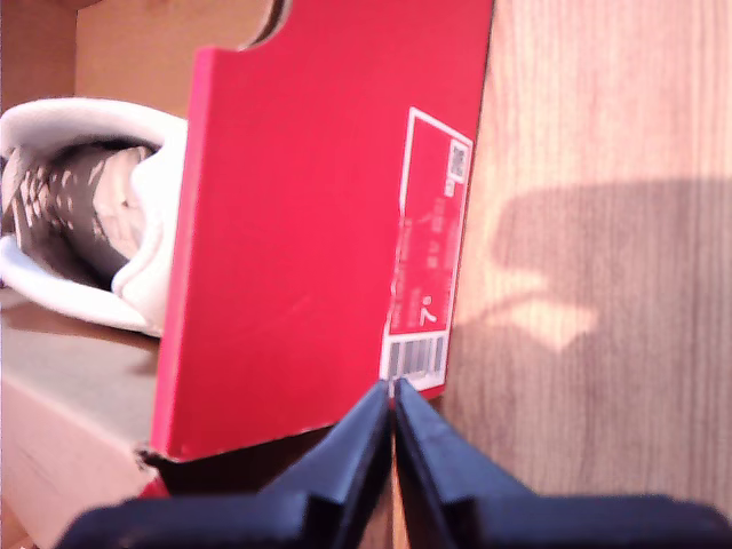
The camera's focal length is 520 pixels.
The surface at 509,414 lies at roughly 0.178m from the camera.
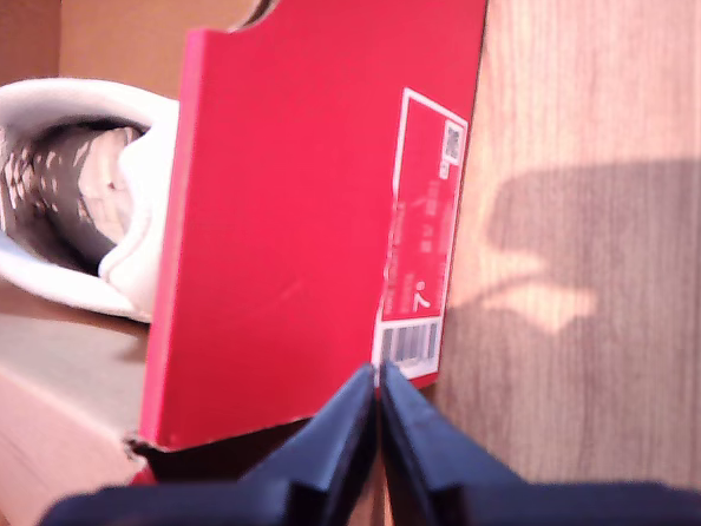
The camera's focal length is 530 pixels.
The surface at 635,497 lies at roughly 0.054m from the camera.
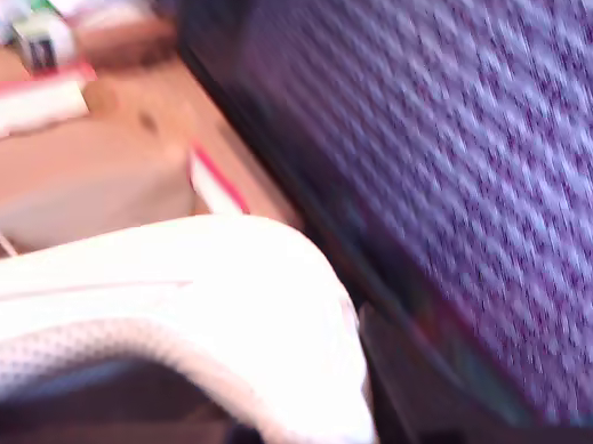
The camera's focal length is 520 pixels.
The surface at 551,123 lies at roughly 0.239m from the camera.
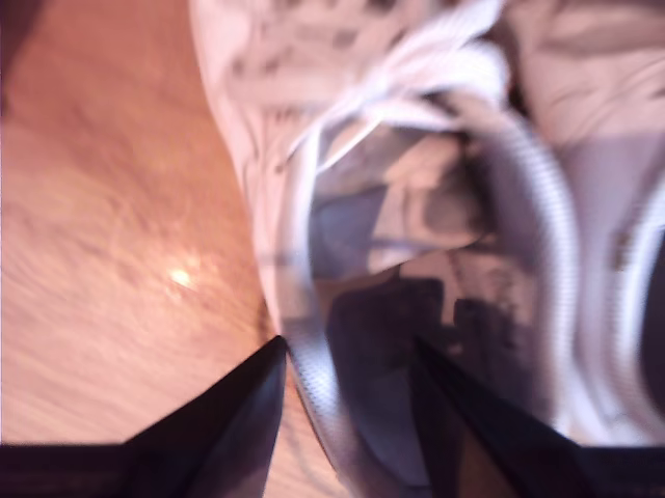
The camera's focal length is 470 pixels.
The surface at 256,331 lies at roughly 0.213m from the camera.
